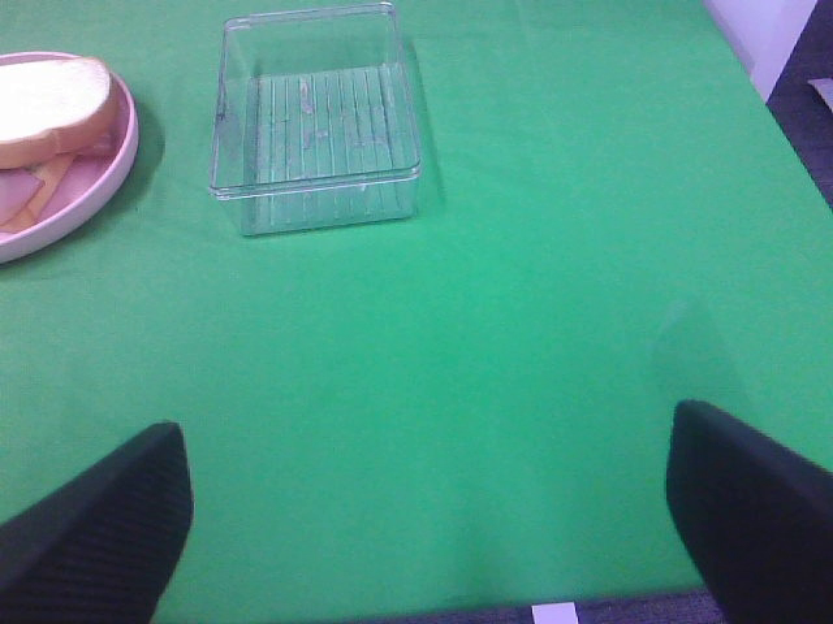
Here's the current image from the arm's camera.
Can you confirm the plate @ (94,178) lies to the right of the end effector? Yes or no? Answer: No
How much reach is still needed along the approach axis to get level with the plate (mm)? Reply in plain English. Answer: Approximately 361 millimeters.
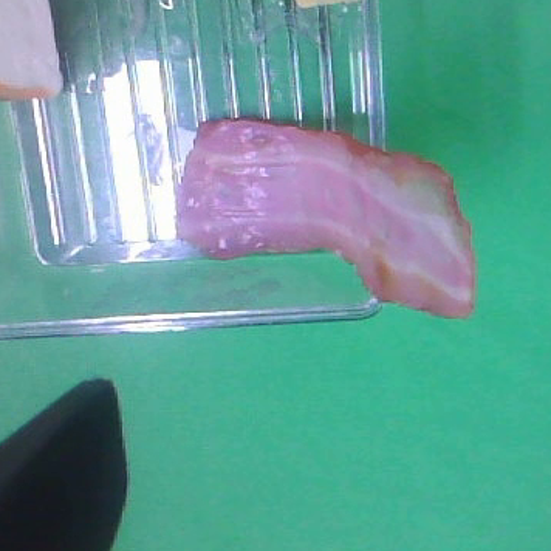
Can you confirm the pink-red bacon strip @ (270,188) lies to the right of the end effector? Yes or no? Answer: No
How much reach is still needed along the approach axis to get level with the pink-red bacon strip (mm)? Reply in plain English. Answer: Approximately 145 millimeters.
